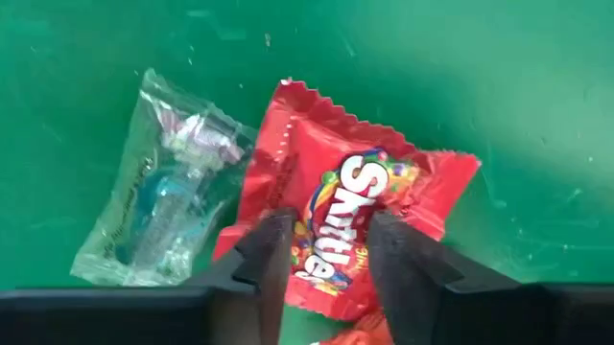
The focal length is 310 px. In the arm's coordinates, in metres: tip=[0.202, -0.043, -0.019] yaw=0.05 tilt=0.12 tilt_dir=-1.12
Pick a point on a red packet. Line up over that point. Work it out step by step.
Red packet: at (338, 168)
Where the gripper would land: (335, 223)
Error right in the image: about -0.002 m
Error up in the image: about 0.027 m
Image right, in the arm's axes = (cos(yaw), sin(yaw)) = (cos(0.05), sin(0.05)) = (0.999, 0.050)
Image up, in the arm's axes = (-sin(yaw), cos(yaw)) = (-0.050, 0.999)
Move = error right * image right + error up * image up = -0.002 * (0.999, 0.050) + 0.027 * (-0.050, 0.999) = (-0.003, 0.027) m
Target = tip + move = (0.202, -0.043) + (-0.003, 0.027) = (0.199, -0.016) m
Length of the move = sqrt((-0.003)^2 + 0.027^2) = 0.027 m
Already lined up (within 0.02 m)? 0.027 >= 0.02, so no
